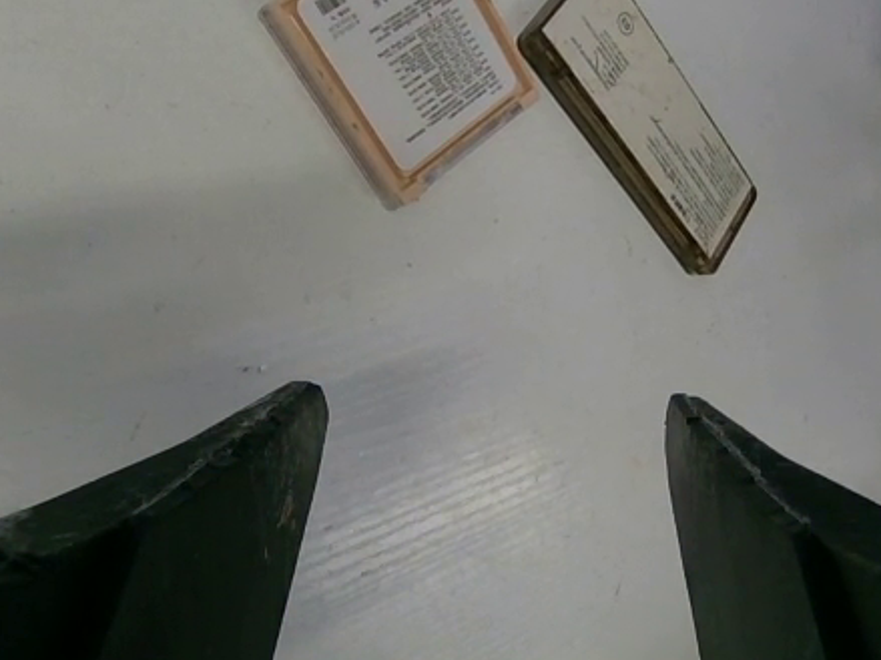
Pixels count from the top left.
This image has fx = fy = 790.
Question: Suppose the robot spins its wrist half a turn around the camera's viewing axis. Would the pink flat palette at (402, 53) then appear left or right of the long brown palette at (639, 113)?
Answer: right

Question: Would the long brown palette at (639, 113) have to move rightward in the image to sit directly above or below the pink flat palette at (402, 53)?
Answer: no

